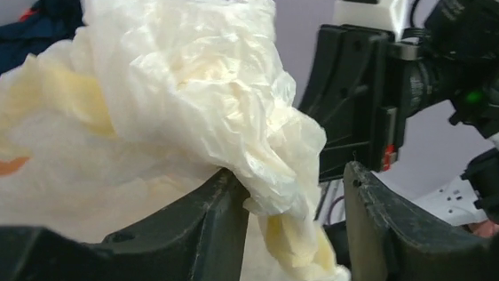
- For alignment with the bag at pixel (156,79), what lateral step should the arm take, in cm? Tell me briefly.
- I'd say 4.2 cm to the left.
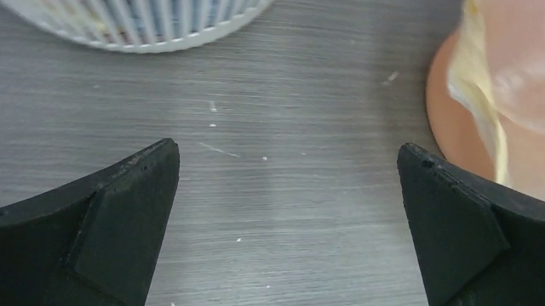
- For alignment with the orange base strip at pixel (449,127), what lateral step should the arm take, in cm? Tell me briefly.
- I'd say 15.2 cm to the right.
